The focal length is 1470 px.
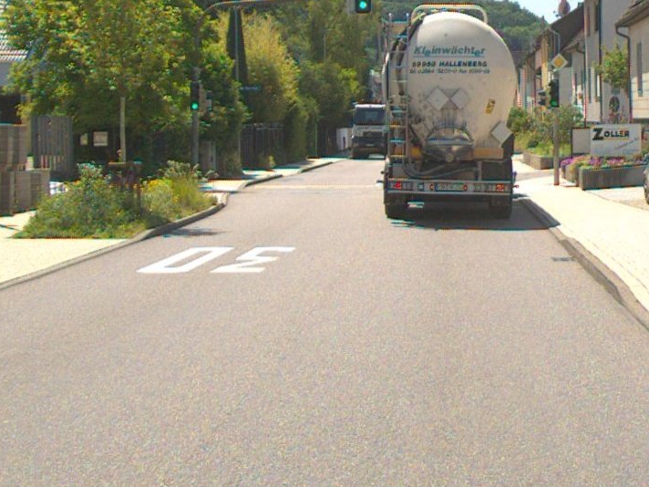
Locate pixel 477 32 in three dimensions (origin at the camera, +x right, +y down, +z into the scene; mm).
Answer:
(2756, -3655, 26547)

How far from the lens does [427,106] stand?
2654 centimetres

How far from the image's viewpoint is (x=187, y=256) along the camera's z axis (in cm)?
2046

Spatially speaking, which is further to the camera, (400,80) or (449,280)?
(400,80)

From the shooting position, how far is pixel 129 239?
23188 millimetres

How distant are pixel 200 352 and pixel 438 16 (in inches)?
646

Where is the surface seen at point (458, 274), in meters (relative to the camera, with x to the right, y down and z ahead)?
(1.58, 0.36, 17.45)

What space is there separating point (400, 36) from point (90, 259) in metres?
8.91

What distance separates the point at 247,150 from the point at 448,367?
182 ft

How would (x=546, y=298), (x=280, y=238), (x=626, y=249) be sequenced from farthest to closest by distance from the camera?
1. (x=280, y=238)
2. (x=626, y=249)
3. (x=546, y=298)

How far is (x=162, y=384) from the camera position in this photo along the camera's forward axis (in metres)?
9.89

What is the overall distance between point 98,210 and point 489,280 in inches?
366

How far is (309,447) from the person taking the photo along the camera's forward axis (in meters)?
7.72

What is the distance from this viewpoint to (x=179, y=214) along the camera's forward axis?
90.1 ft

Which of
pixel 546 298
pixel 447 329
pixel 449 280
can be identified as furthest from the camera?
pixel 449 280

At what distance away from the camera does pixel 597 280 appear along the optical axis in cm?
1668

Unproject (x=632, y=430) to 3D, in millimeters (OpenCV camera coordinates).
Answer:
(1674, 978, 7966)

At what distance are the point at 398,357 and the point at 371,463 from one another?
3535 mm

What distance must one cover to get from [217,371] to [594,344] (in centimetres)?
305

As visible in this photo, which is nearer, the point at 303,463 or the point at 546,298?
the point at 303,463

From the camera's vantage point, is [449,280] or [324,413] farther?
[449,280]

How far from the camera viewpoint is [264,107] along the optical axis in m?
69.6

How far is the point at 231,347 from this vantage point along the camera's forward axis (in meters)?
11.3
